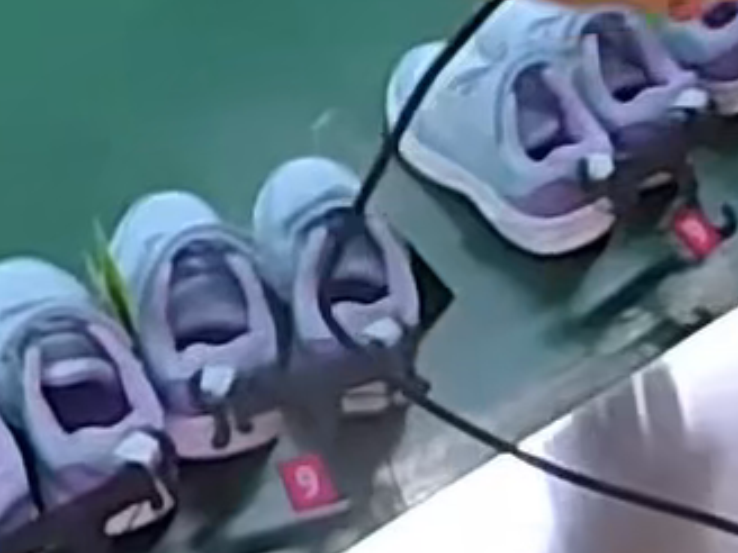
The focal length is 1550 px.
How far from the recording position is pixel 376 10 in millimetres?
922

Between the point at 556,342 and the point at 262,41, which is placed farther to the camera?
the point at 262,41

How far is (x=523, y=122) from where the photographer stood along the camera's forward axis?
805mm

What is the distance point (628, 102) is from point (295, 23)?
215mm

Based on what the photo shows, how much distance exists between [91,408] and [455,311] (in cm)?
22.0

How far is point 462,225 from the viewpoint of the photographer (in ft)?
2.679

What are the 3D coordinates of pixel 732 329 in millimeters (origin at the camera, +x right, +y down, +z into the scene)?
(282, 41, 1235)

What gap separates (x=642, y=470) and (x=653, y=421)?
0.308ft

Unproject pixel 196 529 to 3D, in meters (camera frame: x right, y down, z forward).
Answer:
(-0.076, 0.112, 0.680)

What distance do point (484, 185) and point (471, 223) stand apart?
0.024m

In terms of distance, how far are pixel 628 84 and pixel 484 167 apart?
10.1 centimetres

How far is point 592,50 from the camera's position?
833mm

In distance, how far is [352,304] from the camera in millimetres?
680

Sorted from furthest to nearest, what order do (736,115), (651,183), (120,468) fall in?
(736,115)
(651,183)
(120,468)

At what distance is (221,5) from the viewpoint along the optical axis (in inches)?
37.09

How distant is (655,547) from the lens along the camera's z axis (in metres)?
0.655

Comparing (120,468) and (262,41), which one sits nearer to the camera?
(120,468)

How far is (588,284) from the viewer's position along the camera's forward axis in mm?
813

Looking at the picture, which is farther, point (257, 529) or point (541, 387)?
point (541, 387)

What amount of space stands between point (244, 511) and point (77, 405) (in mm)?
93

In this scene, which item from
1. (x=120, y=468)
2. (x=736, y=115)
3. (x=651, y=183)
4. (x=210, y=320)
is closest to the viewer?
(x=120, y=468)

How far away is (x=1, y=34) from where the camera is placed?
0.931 m

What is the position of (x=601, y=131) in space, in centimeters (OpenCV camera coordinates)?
(11.8, -7.4, 80.5)
